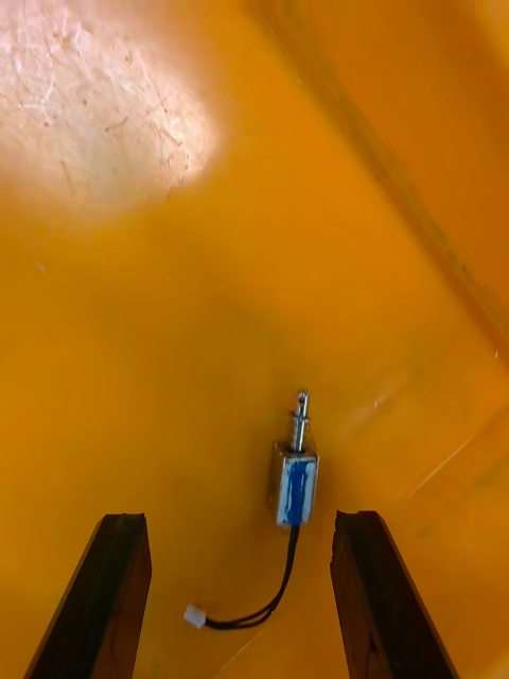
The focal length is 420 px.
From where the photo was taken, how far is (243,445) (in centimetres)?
16.8

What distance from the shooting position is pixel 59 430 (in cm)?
15.2

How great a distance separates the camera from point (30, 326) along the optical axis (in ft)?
0.463

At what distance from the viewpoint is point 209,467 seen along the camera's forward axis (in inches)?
6.60

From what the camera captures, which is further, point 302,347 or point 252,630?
point 252,630

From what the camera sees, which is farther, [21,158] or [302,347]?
[302,347]

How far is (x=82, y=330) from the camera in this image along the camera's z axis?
5.71 inches

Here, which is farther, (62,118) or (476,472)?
(476,472)

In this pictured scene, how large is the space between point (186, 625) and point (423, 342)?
16.2 cm

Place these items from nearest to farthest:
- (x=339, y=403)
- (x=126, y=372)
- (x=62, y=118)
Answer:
(x=62, y=118), (x=126, y=372), (x=339, y=403)

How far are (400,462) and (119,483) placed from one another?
12.1 cm

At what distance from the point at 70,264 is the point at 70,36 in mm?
68

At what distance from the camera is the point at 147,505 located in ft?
0.546

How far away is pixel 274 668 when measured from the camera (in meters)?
0.180

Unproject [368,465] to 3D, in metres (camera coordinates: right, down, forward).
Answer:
(0.055, 0.060, 0.183)

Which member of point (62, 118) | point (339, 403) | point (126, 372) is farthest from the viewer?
point (339, 403)

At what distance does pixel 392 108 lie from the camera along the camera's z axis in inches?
5.20

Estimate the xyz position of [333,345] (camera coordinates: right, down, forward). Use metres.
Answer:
(0.035, 0.006, 0.166)

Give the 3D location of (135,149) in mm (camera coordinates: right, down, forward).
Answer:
(-35, -59, 135)

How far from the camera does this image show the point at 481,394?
186 millimetres

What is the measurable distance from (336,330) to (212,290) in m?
0.052

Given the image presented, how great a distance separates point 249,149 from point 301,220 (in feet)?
0.100
